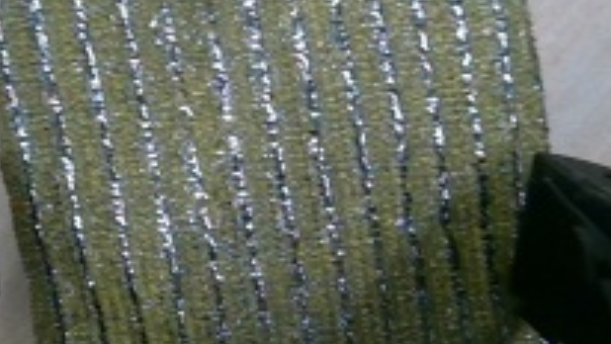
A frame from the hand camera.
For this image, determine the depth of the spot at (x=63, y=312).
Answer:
Approx. 3.8 inches.
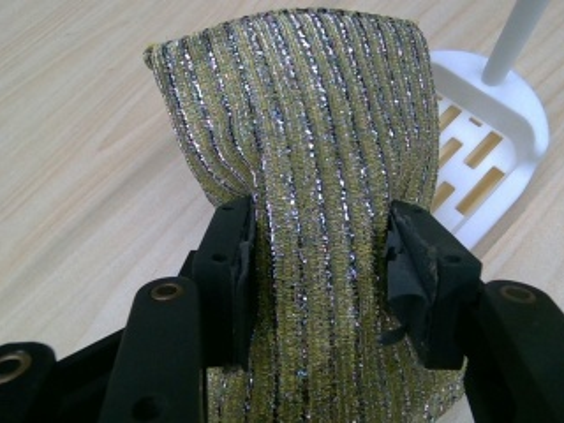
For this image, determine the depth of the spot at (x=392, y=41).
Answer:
Approx. 4.0 inches.
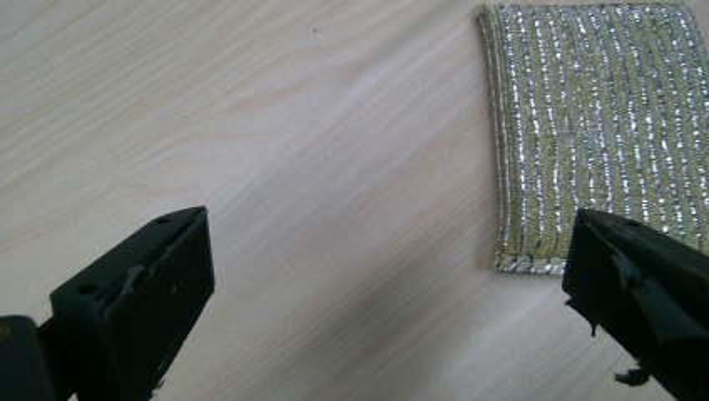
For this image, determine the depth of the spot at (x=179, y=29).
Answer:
Approx. 7.3 inches.
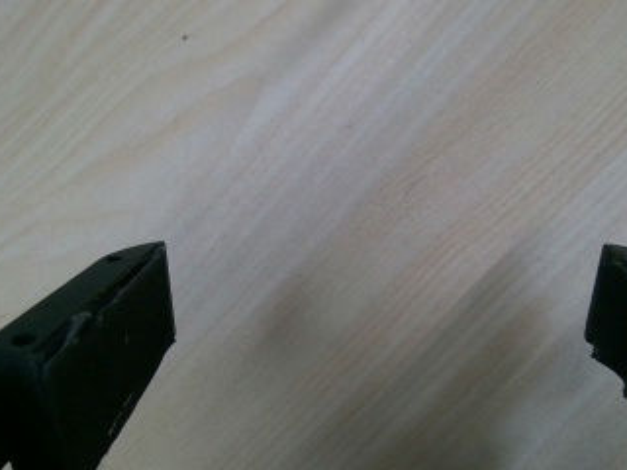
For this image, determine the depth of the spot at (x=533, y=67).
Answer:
Approx. 4.7 inches.
